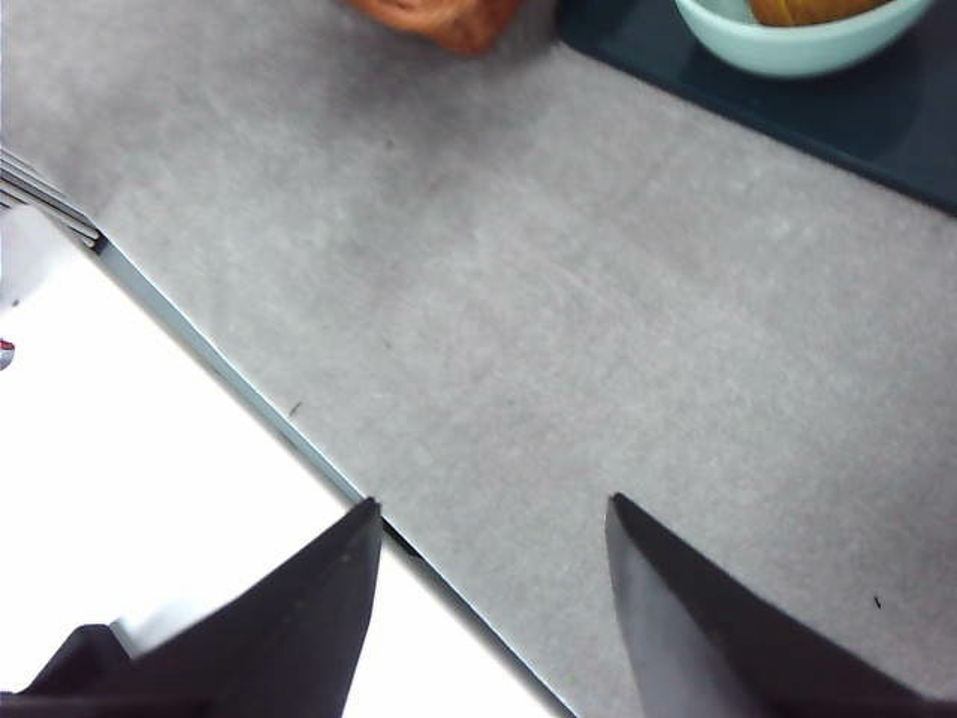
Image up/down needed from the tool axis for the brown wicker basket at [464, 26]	Up
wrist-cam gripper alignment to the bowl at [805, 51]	0.125 meters right, 0.088 meters up
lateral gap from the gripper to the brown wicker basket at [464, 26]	0.014 meters left
